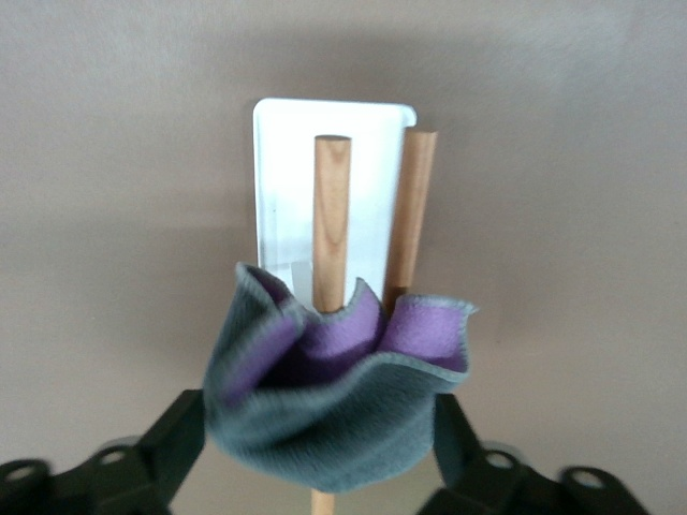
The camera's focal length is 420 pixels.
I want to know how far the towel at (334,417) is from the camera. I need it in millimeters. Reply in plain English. In camera coordinates, the towel at (334,417) has a depth of 188 mm.
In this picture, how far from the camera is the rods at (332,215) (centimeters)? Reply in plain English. The camera sees the rods at (332,215) at a depth of 17.0 cm.
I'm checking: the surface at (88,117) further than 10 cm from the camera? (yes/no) Yes.
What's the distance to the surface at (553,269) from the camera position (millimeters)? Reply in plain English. Looking through the camera, the surface at (553,269) is about 360 mm away.
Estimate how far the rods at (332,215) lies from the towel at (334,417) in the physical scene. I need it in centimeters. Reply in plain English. The estimated distance from the rods at (332,215) to the towel at (334,417) is 9.2 cm.
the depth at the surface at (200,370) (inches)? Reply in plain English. The surface at (200,370) is at a depth of 13.8 in.
